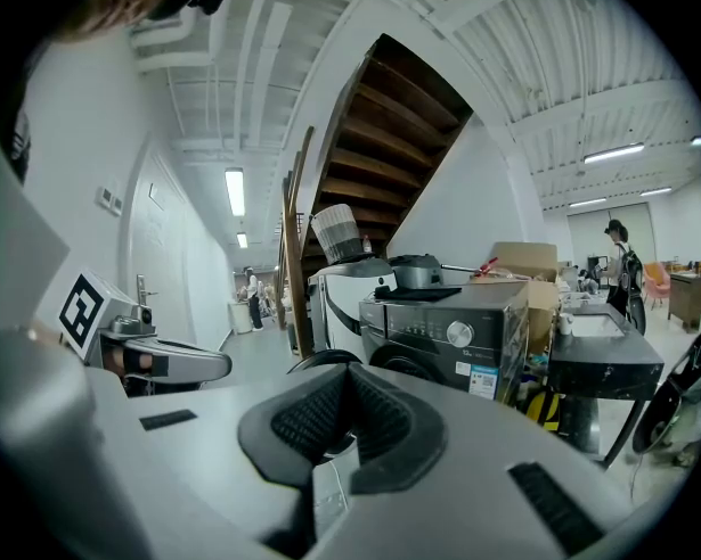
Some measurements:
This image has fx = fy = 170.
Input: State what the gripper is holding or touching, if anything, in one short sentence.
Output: The gripper isn't holding or touching anything.
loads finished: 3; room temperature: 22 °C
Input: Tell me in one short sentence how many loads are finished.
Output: 3 loads are finished.
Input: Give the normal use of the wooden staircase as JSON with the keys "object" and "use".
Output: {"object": "wooden staircase", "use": "walking up or down between floors"}
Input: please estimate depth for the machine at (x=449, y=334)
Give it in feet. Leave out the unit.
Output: 1.3
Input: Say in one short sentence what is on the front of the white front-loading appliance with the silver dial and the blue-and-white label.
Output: The appliance with the silver dial and the blue-and-white label is actually dark grey or black, not white.
